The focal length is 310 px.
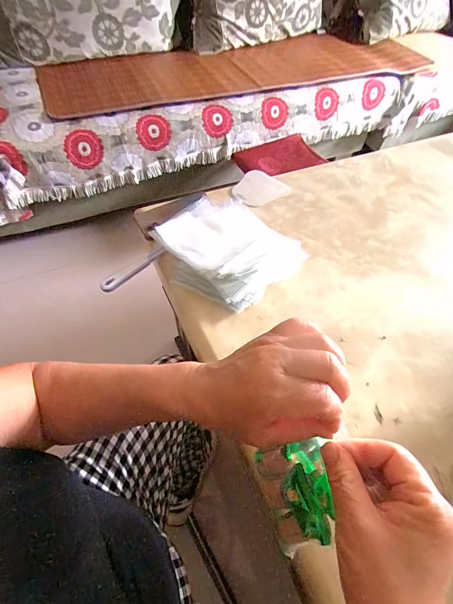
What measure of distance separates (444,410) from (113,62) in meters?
1.410

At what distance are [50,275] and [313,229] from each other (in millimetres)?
1060

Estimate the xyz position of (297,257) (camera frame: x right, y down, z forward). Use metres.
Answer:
(0.127, -0.078, 0.551)

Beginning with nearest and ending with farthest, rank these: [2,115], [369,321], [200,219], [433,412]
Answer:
[433,412]
[369,321]
[200,219]
[2,115]

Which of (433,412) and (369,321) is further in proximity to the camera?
(369,321)

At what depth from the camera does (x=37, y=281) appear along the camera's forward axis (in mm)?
1236

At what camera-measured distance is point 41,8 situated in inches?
35.96

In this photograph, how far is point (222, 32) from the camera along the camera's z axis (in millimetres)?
1199

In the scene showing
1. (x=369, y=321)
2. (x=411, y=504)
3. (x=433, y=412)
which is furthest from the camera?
(x=369, y=321)

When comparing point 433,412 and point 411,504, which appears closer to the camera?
point 411,504

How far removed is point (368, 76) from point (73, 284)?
1.433m

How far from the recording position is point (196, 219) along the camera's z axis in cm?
57.8

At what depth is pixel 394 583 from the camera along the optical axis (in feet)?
0.481

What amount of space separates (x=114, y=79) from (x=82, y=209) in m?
0.519

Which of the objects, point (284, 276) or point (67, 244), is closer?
point (284, 276)

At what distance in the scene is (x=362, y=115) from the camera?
1341 millimetres

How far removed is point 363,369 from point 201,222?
0.375 metres

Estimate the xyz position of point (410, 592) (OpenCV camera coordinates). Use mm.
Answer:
(93, 147, 144)

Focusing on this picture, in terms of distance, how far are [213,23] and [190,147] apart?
43.4 cm

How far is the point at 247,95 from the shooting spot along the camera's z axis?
3.799 ft

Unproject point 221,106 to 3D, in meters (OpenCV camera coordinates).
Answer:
(-0.014, -0.682, 1.122)

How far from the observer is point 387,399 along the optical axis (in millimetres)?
438

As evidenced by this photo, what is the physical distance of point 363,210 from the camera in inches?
27.06
